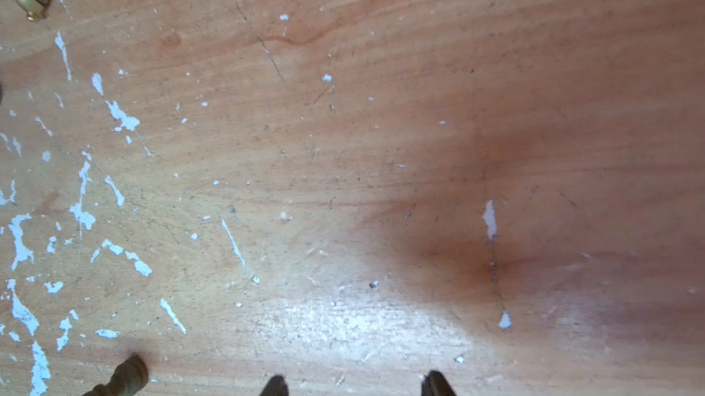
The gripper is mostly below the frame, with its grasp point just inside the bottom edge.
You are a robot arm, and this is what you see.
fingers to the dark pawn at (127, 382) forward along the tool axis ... 5.3 cm.
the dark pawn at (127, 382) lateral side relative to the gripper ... Left.
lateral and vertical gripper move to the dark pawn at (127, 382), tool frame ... 11.2 cm to the left / 6.8 cm down.
